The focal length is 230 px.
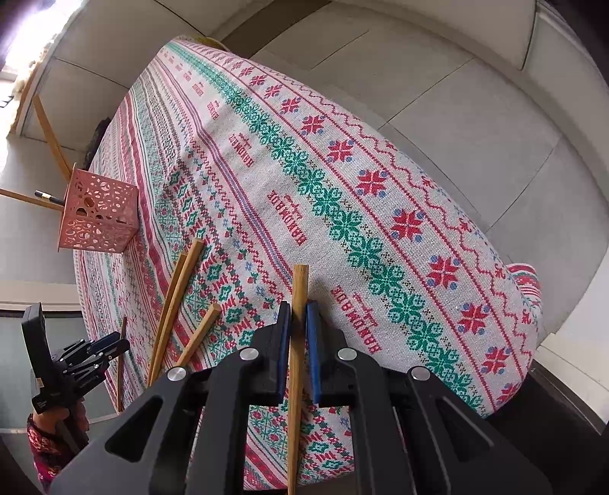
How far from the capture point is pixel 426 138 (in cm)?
38.2

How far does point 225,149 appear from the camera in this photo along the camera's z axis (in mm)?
167

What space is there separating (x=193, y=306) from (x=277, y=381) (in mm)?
125

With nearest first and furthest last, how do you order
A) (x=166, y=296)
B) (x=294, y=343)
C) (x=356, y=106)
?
(x=294, y=343)
(x=166, y=296)
(x=356, y=106)

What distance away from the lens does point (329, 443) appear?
11.1 centimetres

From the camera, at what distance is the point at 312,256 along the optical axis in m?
0.129

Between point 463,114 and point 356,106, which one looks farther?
point 356,106

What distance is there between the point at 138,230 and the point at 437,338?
30.0 centimetres

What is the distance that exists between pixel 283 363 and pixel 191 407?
0.038m

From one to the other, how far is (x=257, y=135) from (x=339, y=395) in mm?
164

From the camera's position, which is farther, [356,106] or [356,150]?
[356,106]

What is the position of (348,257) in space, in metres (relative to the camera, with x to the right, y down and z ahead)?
(0.024, 0.003, 0.118)

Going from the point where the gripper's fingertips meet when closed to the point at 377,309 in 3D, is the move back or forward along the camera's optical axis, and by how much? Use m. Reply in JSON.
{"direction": "back", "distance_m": 0.019}

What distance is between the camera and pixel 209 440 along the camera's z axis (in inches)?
1.63

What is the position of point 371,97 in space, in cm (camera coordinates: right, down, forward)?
(16.2, -35.3, 43.5)

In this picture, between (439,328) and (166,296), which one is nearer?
(439,328)

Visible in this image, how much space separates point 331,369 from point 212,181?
0.525ft

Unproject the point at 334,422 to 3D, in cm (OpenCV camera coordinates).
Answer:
(2.0, 10.1, 11.2)

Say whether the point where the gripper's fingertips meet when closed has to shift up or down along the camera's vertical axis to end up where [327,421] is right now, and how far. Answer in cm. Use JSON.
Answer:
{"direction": "down", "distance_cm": 6.5}

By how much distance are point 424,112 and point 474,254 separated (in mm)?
454

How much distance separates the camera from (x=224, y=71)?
188 mm

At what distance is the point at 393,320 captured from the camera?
0.105 meters

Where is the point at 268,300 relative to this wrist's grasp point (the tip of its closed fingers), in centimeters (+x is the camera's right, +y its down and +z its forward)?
(-2.0, -0.7, 1.0)

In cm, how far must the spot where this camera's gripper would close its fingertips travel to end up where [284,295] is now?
1.6

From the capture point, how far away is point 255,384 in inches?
2.78

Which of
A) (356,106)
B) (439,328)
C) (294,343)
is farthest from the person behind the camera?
(356,106)

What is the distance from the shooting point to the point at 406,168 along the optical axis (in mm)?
110
